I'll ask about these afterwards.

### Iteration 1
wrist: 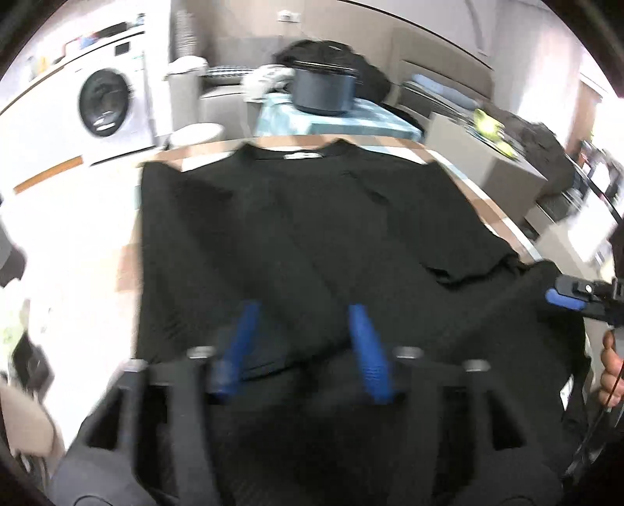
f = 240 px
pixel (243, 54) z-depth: 167.9 centimetres
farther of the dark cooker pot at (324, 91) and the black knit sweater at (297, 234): the dark cooker pot

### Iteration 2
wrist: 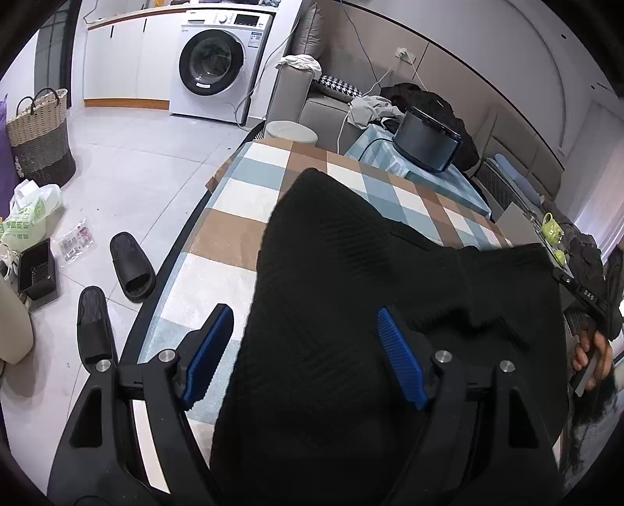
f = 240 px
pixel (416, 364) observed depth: 6.9 centimetres
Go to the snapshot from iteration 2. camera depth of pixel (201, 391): 6.7 centimetres
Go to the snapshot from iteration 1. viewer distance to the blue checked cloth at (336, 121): 80.1 centimetres
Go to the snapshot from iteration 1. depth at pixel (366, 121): 86.2 centimetres
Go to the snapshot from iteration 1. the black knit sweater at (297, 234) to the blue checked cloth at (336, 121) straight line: 74.3 centimetres
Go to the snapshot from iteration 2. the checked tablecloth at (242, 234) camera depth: 25.8 centimetres
